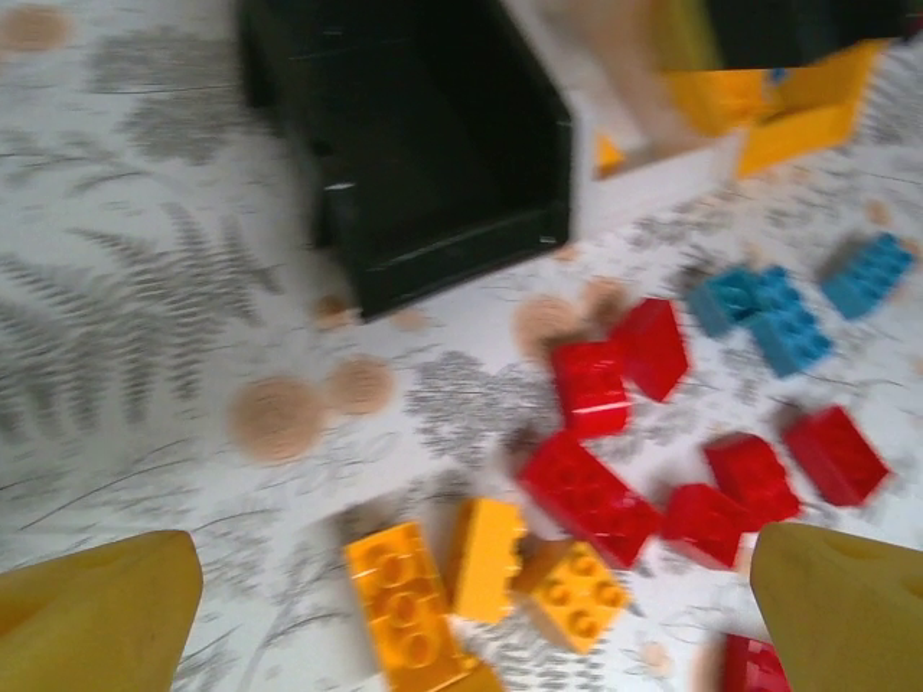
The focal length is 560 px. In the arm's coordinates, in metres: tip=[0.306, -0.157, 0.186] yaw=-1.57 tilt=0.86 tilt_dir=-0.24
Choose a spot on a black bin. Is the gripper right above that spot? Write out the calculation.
Black bin: at (418, 108)
Going straight down, the gripper lands at: (378, 562)
Gap right in the image ≈ 0.013 m
Gap up in the image ≈ 0.248 m
Image right, in the arm's axes = (cos(yaw), sin(yaw)) = (cos(-1.57), sin(-1.57)) = (0.001, -1.000)
Image up, in the arm's axes = (-sin(yaw), cos(yaw)) = (1.000, 0.001)
Move = gap right × image right + gap up × image up = 0.013 × (0.001, -1.000) + 0.248 × (1.000, 0.001) = (0.248, -0.013) m
New position = tip + move = (0.306, -0.157) + (0.248, -0.013) = (0.554, -0.170) m
Length of the move = √(0.248² + (-0.013)²) = 0.248 m
Lined up (within 0.02 m)? 0.248 ≥ 0.02, so no
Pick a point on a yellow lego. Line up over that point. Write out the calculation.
Yellow lego: at (568, 591)
Going straight down, the gripper lands at: (378, 562)
Gap right in the image ≈ 0.074 m
Gap up in the image ≈ -0.012 m
Image right, in the arm's axes = (cos(yaw), sin(yaw)) = (cos(-1.57), sin(-1.57)) = (0.001, -1.000)
Image up, in the arm's axes = (-sin(yaw), cos(yaw)) = (1.000, 0.001)
Move = gap right × image right + gap up × image up = 0.074 × (0.001, -1.000) + (-0.012) × (1.000, 0.001) = (-0.012, -0.074) m
New position = tip + move = (0.306, -0.157) + (-0.012, -0.074) = (0.294, -0.231) m
Length of the move = √((-0.012)² + (-0.074)²) = 0.075 m
Already lined up (within 0.02 m)? 0.075 ≥ 0.02, so no
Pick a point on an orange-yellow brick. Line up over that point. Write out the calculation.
Orange-yellow brick: at (392, 570)
Going straight down, the gripper lands at: (378, 562)
Gap right in the image ≈ 0.006 m
Gap up in the image ≈ -0.003 m
Image right, in the arm's axes = (cos(yaw), sin(yaw)) = (cos(-1.57), sin(-1.57)) = (0.001, -1.000)
Image up, in the arm's axes = (-sin(yaw), cos(yaw)) = (1.000, 0.001)
Move = gap right × image right + gap up × image up = 0.006 × (0.001, -1.000) + (-0.003) × (1.000, 0.001) = (-0.003, -0.006) m
New position = tip + move = (0.306, -0.157) + (-0.003, -0.006) = (0.303, -0.163) m
Length of the move = √((-0.003)² + (-0.006)²) = 0.007 m
Already lined up (within 0.02 m)? 0.007 < 0.02, so yes
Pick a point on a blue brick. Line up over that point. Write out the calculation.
Blue brick: at (723, 303)
Going straight down, the gripper lands at: (378, 562)
Gap right in the image ≈ 0.191 m
Gap up in the image ≈ 0.137 m
Image right, in the arm's axes = (cos(yaw), sin(yaw)) = (cos(-1.57), sin(-1.57)) = (0.001, -1.000)
Image up, in the arm's axes = (-sin(yaw), cos(yaw)) = (1.000, 0.001)
Move = gap right × image right + gap up × image up = 0.191 × (0.001, -1.000) + 0.137 × (1.000, 0.001) = (0.137, -0.191) m
New position = tip + move = (0.306, -0.157) + (0.137, -0.191) = (0.443, -0.348) m
Length of the move = √(0.137² + (-0.191)²) = 0.235 m
Already lined up (within 0.02 m)? 0.235 ≥ 0.02, so no
